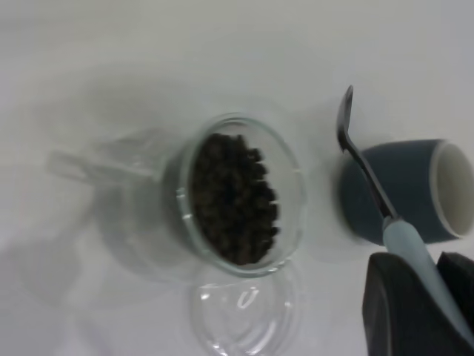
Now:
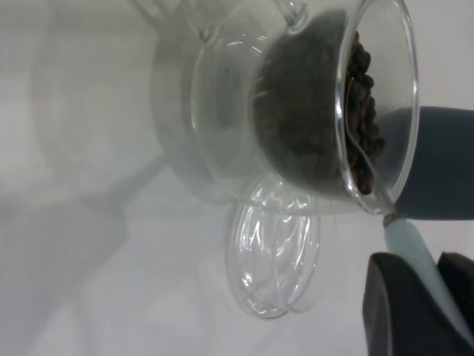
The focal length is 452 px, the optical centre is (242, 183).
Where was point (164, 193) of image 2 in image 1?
[118, 293]
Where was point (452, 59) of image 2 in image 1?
[450, 66]
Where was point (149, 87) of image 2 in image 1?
[88, 222]
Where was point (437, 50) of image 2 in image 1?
[423, 67]
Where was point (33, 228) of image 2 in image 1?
[14, 345]
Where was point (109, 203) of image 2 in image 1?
[70, 313]
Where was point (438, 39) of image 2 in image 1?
[422, 57]
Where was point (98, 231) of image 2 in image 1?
[65, 335]
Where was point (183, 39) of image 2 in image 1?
[111, 178]
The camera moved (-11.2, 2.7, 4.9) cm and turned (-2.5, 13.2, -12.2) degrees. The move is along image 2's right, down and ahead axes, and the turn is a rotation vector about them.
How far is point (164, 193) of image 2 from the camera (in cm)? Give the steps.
Same point in image 1: (118, 293)
Lens distortion: small
With the camera's turn undone = (118, 293) rotated by (2.5, -13.2, 12.2) degrees = (-23, 240)
Disparity in x = -23 - 164 = -187 px
Pixels from centre = -23 - 242 = -265 px
Depth = (focal length · move right - pixels from centre · move ahead) / disparity = (452 · (-11.2) - (-265) · 4.9) / (-187) = (-5062.4 - (-1298.5)) / (-187) = -3763.9 / (-187) = 20.1 cm
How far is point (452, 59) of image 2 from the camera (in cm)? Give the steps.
Same point in image 1: (450, 66)
Lens distortion: small
With the camera's turn undone = (450, 66) rotated by (2.5, -13.2, 12.2) degrees = (356, 88)
Disparity in x = 356 - 452 = -96 px
Pixels from centre = 356 - 242 = 114 px
Depth = (focal length · move right - pixels from centre · move ahead) / disparity = (452 · (-11.2) - 114 · 4.9) / (-96) = (-5062.4 - 558.6) / (-96) = -5621 / (-96) = 58.6 cm
